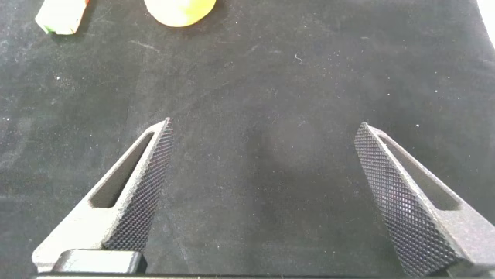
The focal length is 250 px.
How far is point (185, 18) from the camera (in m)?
0.245
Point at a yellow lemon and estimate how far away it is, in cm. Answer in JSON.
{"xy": [175, 12], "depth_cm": 23.9}
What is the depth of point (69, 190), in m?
0.193
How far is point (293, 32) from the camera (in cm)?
25.7
